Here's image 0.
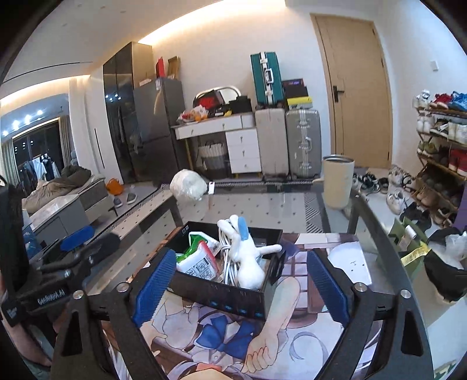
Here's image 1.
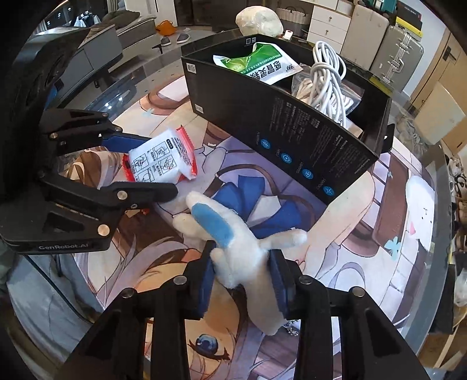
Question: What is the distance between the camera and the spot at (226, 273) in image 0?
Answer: 0.22 m

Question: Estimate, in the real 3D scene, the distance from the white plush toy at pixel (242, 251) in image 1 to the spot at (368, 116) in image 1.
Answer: 0.19 m

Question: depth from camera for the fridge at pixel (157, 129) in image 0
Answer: 1.89 m

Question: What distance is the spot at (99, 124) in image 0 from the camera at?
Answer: 2.16 m

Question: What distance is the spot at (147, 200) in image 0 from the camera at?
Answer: 1.88 m

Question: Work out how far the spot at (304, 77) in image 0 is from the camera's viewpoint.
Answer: 1.65 m

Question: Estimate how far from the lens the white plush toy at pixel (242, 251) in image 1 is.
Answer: 0.11 m

